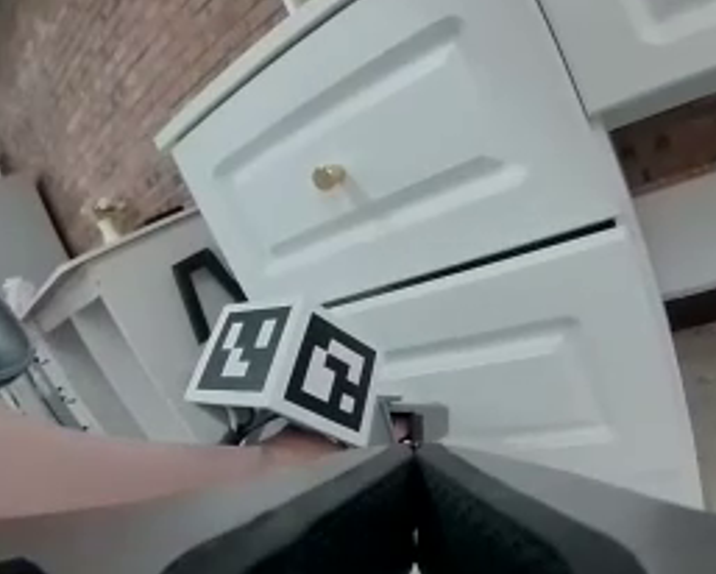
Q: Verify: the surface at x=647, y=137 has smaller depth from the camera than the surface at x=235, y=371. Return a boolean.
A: false
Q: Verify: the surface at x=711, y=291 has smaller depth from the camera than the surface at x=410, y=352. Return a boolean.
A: false
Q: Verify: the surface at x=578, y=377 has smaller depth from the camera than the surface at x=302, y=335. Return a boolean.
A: false
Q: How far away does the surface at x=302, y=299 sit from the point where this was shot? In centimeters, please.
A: roughly 22.1 centimeters
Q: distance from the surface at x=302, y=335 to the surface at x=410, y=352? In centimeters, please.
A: roughly 19.5 centimeters
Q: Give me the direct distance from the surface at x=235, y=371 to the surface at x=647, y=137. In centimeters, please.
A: roughly 88.2 centimeters
